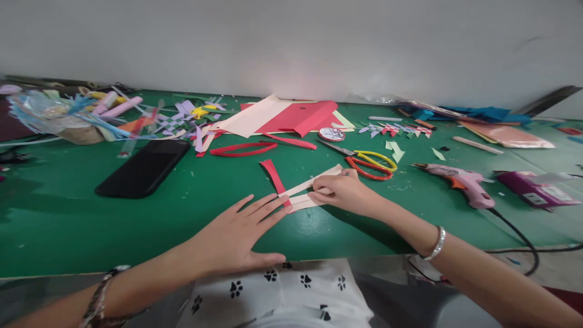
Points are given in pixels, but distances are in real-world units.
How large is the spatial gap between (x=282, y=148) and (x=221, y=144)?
141 mm

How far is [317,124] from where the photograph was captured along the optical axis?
42.8 centimetres

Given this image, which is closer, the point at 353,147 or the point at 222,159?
the point at 222,159

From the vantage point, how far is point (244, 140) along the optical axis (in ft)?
1.156

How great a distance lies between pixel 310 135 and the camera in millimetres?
384

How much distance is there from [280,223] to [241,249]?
0.083 metres

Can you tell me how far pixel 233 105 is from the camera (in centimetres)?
46.7

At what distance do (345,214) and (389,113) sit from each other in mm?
538

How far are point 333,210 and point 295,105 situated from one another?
0.465 meters

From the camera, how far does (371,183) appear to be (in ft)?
0.959

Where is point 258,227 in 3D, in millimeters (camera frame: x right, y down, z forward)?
(-39, 118, 200)

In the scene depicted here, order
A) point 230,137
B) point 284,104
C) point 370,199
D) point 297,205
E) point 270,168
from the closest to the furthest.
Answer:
point 370,199, point 297,205, point 270,168, point 230,137, point 284,104

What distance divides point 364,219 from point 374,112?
1.702ft

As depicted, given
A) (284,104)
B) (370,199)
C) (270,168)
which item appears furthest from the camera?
(284,104)

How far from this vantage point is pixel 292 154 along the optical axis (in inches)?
13.06

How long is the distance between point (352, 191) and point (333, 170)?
0.085 metres

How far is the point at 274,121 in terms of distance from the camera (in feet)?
1.365

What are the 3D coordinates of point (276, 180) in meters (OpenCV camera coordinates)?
(-0.019, 0.043, 0.267)

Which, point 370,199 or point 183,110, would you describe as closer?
point 370,199

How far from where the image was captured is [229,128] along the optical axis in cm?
36.8

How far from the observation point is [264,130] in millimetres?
382

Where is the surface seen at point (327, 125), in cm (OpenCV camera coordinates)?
(11.9, -14.6, 42.4)

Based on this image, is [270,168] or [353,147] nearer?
[270,168]
